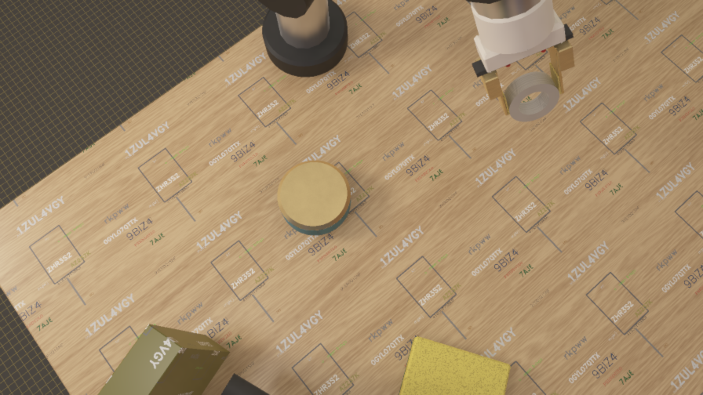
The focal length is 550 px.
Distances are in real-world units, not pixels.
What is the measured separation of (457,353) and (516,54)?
1.024 feet

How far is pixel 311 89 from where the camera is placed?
708mm

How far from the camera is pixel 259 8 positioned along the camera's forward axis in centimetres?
167.1

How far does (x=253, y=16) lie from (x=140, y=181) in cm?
112.2

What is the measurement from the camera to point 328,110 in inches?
27.51

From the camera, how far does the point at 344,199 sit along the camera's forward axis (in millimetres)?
628

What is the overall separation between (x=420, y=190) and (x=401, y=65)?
17.2 centimetres

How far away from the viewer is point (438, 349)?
588 mm

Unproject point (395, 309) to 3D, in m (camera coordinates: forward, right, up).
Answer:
(0.626, 0.051, -0.127)

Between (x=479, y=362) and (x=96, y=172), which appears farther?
(x=96, y=172)

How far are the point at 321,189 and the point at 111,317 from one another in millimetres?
279

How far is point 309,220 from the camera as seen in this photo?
0.621 metres

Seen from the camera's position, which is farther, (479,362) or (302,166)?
(302,166)

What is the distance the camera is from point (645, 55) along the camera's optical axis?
0.719 meters

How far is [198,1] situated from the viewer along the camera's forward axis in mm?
1680

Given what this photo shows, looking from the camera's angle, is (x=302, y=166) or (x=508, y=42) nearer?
(x=508, y=42)

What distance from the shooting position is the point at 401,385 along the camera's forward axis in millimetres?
599

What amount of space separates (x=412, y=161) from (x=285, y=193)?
16.3 cm

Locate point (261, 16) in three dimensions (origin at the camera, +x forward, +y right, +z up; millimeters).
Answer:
(1663, -272, 550)

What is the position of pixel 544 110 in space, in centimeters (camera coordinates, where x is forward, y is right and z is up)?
(58.3, 20.5, 9.3)

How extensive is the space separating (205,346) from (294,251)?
0.158m

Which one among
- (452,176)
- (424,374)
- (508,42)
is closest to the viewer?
(508,42)

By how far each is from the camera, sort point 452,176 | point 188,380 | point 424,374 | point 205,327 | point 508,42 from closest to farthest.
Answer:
point 508,42
point 188,380
point 424,374
point 205,327
point 452,176
